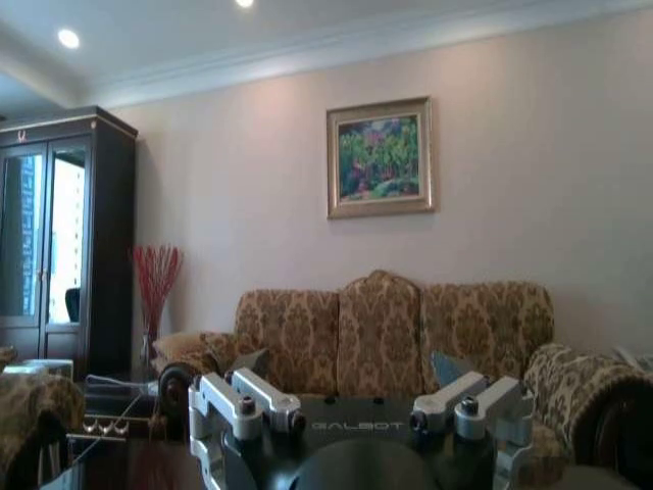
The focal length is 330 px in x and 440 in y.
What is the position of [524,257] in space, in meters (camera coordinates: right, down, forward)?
(1.282, 0.033, 2.184)

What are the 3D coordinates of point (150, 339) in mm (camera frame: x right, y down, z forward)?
(-1400, 513, 2554)

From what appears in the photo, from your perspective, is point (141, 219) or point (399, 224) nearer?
point (399, 224)

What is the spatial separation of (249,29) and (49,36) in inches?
62.11

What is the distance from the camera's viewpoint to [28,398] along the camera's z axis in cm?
126.9

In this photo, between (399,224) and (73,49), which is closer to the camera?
(399,224)

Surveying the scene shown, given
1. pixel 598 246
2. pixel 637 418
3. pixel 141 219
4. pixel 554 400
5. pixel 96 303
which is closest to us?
pixel 637 418

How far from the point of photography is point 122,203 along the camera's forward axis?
2.780 meters

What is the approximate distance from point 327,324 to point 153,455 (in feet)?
3.945

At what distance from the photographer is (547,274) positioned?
2.144m

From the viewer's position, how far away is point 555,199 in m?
2.175

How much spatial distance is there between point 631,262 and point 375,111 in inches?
70.46

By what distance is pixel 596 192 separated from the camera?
2.125 meters

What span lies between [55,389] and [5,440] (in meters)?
0.173

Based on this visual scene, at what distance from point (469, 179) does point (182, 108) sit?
2.420 metres

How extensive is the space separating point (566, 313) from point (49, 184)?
3855 millimetres

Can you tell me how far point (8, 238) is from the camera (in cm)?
270.8

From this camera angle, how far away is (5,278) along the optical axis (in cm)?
266.9

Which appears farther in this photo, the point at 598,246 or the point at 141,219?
the point at 141,219

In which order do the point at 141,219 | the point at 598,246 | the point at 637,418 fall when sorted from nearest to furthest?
the point at 637,418 → the point at 598,246 → the point at 141,219

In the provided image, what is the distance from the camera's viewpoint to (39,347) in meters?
2.516

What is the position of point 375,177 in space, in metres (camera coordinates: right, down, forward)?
(0.333, -0.410, 2.456)

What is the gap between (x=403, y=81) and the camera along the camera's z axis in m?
2.471
